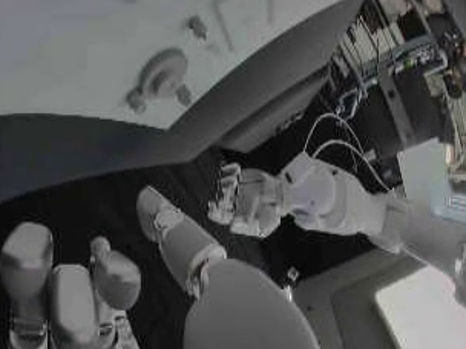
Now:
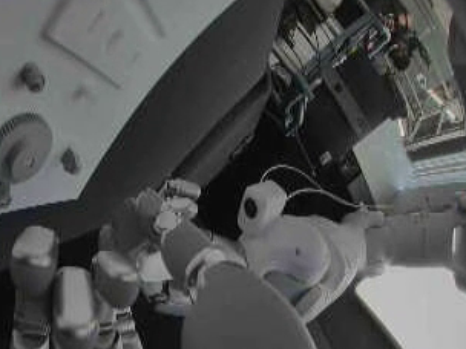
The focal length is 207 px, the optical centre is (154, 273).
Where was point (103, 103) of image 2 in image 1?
[218, 59]
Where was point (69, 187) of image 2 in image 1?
[167, 117]
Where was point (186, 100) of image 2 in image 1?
[264, 71]
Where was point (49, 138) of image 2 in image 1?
[183, 73]
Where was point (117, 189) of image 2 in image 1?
[191, 132]
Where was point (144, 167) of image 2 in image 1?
[216, 119]
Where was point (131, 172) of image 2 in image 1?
[205, 120]
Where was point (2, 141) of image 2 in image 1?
[162, 62]
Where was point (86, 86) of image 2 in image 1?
[216, 43]
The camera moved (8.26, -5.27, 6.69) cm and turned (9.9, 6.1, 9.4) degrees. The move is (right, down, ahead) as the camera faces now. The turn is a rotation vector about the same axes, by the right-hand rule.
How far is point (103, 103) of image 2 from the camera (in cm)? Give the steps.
In image 1: (218, 59)
Lens distortion: too large to triangulate
Estimated depth ~ 19.6 cm
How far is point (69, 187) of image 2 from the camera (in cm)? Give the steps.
In image 1: (167, 117)
Lens distortion: too large to triangulate
Estimated depth ~ 28.3 cm
